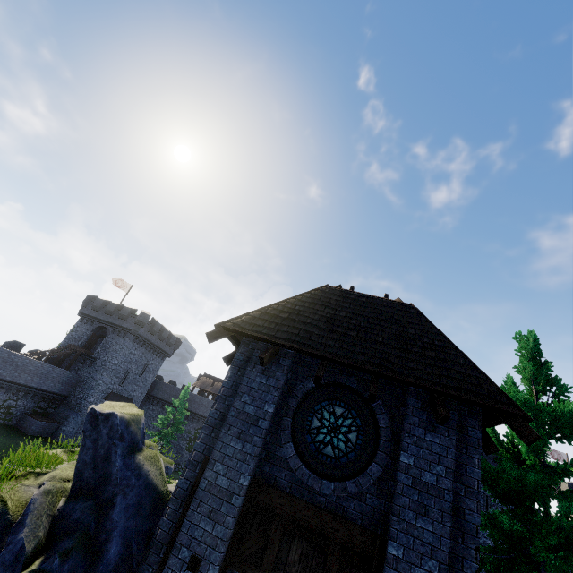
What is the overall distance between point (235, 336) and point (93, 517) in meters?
4.73

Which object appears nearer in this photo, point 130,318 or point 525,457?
point 525,457

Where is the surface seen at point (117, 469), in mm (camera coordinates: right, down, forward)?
(-3785, 4106, 6426)

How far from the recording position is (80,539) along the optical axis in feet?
17.6

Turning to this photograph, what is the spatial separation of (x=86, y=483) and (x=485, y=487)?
34.4 ft

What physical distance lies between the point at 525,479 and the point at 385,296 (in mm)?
5898

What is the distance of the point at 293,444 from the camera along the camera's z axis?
263 inches

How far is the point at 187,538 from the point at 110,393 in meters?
39.7

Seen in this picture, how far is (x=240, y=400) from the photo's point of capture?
6879mm

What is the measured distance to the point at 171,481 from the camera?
1673cm

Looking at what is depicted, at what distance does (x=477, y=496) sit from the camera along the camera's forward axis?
18.2 ft

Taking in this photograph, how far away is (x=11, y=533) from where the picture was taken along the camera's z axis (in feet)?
17.5

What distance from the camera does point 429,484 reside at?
18.3ft

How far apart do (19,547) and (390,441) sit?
733 centimetres

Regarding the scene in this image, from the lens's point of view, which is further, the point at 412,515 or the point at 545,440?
the point at 545,440

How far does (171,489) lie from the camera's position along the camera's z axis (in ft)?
24.4

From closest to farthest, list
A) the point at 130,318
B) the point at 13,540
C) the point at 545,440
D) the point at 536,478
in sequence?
1. the point at 13,540
2. the point at 536,478
3. the point at 545,440
4. the point at 130,318

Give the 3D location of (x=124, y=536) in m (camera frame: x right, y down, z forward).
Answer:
(-3.26, 5.02, 5.75)

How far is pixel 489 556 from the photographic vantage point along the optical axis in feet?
23.0

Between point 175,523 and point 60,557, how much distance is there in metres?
1.89

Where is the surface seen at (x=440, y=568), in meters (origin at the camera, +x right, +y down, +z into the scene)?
(2.67, 4.89, 4.96)

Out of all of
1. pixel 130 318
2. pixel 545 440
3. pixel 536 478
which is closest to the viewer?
pixel 536 478

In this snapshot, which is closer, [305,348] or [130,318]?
[305,348]
